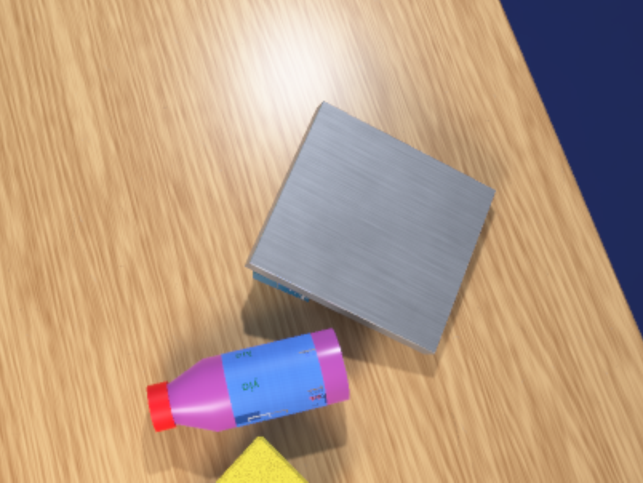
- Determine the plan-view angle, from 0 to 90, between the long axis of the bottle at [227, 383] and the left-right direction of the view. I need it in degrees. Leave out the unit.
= 14
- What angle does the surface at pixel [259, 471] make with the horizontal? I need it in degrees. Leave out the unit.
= 0
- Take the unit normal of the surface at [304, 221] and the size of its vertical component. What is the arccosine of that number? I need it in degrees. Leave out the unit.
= 14
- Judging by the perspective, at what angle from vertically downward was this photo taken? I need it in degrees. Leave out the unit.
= 15
